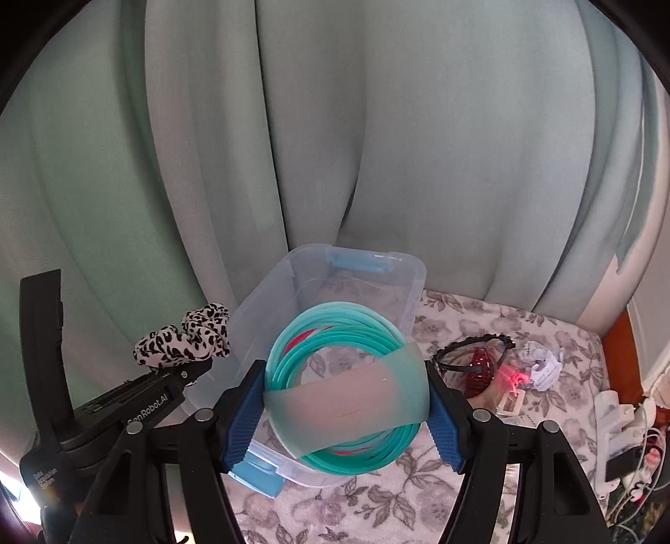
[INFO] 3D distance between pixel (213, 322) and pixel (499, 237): 41.7 centimeters
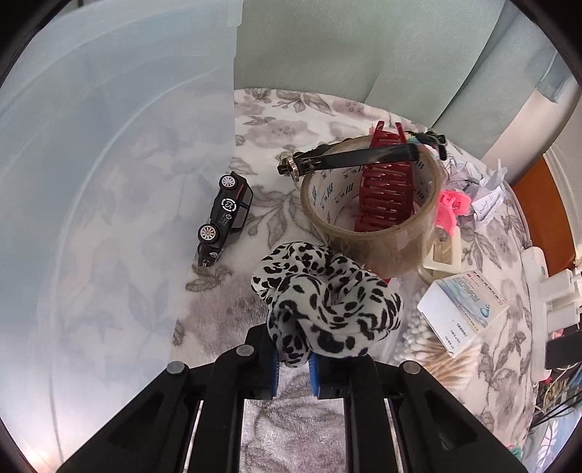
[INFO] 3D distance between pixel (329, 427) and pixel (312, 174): 17.6 centimeters
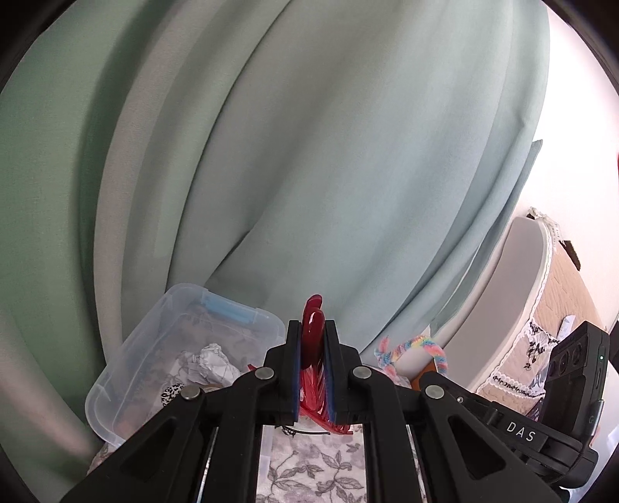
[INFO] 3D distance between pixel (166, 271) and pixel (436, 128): 46.1 centimeters
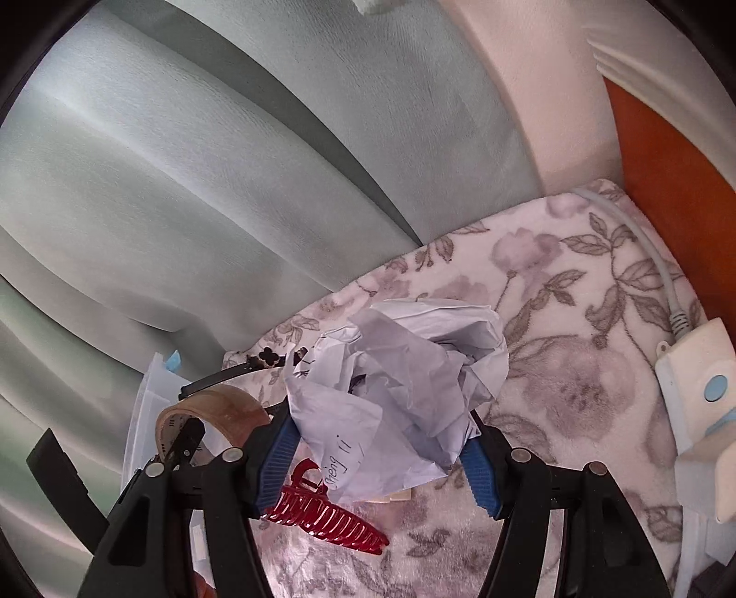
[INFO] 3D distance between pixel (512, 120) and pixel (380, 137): 11.2 centimeters
